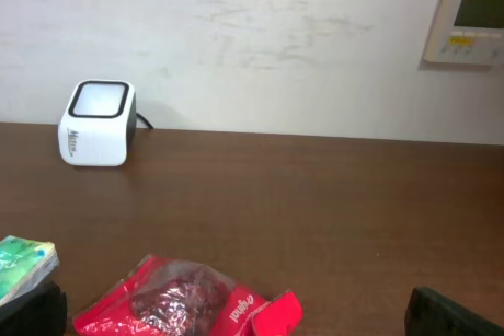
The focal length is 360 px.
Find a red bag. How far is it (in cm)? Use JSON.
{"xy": [180, 321], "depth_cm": 24.7}
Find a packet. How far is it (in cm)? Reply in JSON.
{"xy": [8, 271], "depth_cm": 28.3}
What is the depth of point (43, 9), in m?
0.532
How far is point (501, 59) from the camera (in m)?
0.558
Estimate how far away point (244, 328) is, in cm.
24.1
